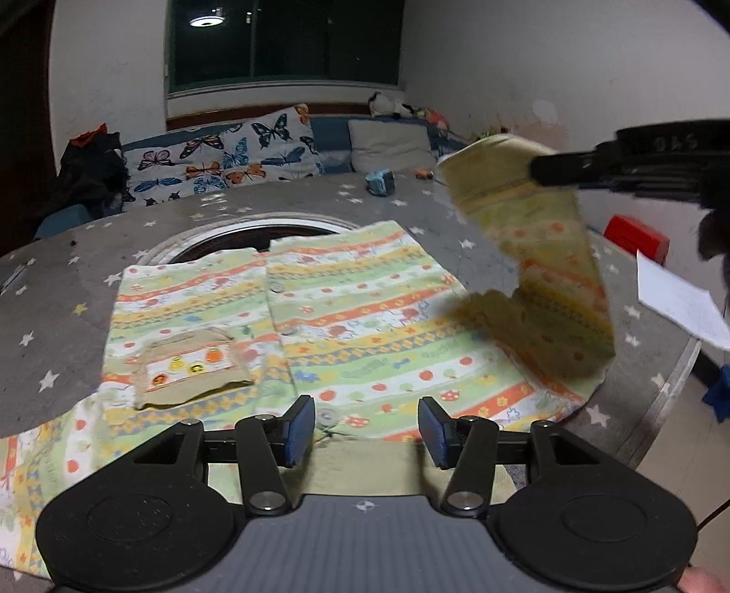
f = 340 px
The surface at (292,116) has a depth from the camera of 172.4cm.
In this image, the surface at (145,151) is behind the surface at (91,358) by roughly 120.1cm.
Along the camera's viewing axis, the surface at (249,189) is 57.4cm out.
